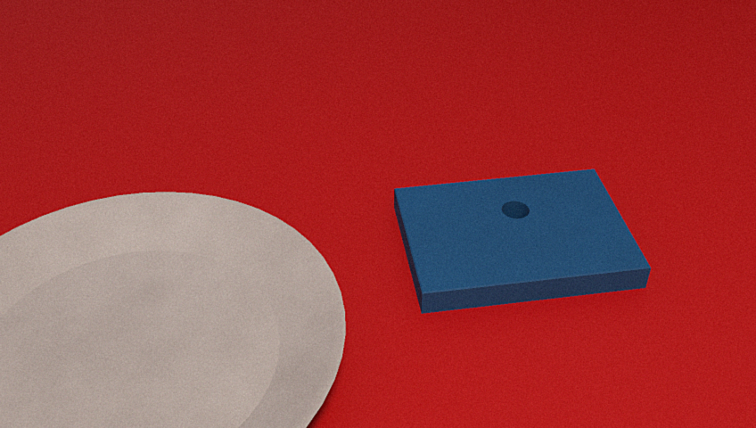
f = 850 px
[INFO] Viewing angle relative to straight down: 50 deg
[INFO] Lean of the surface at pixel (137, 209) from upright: 64 deg
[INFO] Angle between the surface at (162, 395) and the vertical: 90 deg
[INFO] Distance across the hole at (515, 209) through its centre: 12mm
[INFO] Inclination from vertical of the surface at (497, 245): 90 deg
